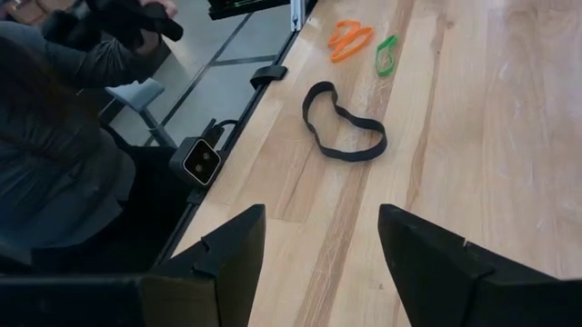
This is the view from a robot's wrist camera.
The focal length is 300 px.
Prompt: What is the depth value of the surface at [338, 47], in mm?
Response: 435

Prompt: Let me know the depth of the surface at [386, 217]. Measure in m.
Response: 0.099

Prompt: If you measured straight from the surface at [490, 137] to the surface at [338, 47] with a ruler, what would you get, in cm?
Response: 25.2

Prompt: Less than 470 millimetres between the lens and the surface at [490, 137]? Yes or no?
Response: yes

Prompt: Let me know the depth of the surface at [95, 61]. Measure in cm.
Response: 57.6

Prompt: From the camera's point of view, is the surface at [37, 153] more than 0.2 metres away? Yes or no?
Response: yes

